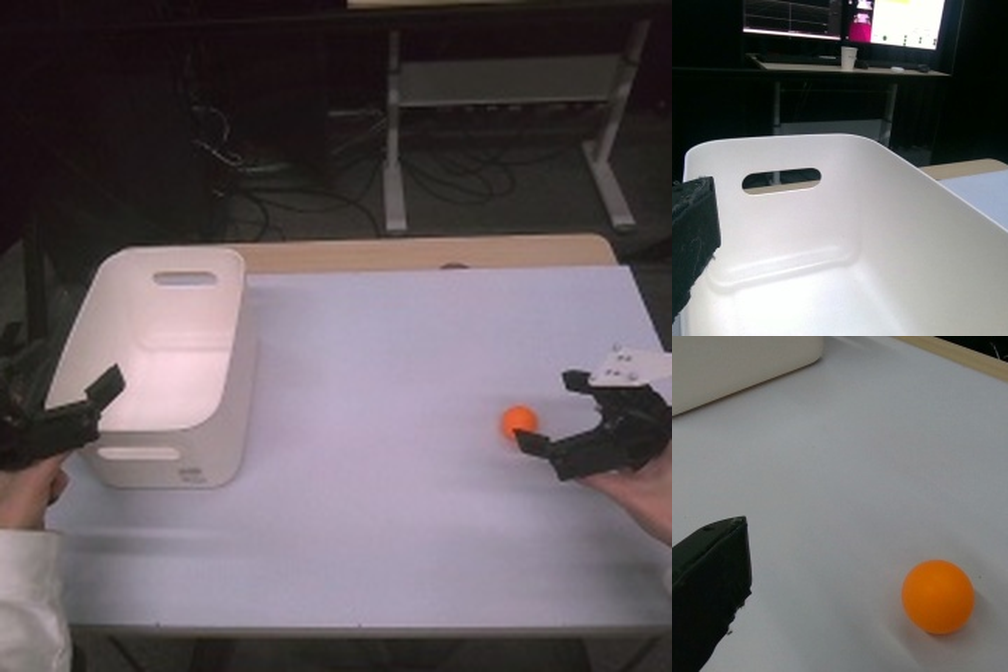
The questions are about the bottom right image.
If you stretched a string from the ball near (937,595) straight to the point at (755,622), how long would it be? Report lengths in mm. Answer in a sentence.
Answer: A straight line from the ball near (937,595) to the point at (755,622) would be 113 mm long.
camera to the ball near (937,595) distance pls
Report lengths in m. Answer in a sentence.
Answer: The estimated depth of the ball near (937,595) from the camera is 0.156 m.
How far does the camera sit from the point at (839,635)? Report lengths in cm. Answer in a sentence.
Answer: Measured from the camera, the point at (839,635) is 18.2 cm away.
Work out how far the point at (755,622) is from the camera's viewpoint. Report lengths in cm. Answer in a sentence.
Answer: From the lens, the point at (755,622) is about 19.4 cm away.
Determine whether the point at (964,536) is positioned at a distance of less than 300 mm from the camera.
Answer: Yes.
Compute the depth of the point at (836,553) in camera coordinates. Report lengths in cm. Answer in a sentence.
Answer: The point at (836,553) sits 22.0 cm from the camera.
